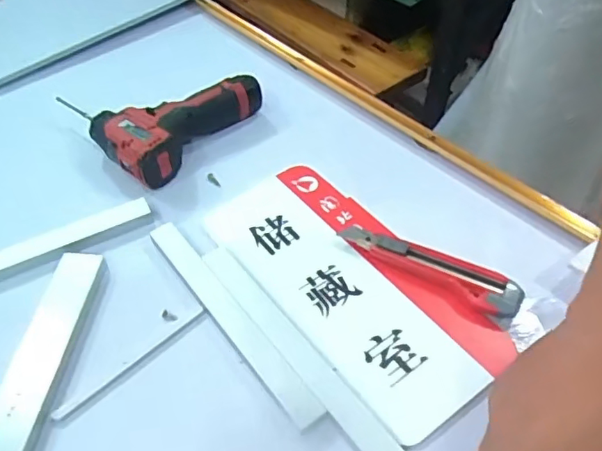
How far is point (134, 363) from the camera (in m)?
0.451
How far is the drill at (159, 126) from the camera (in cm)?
62.7
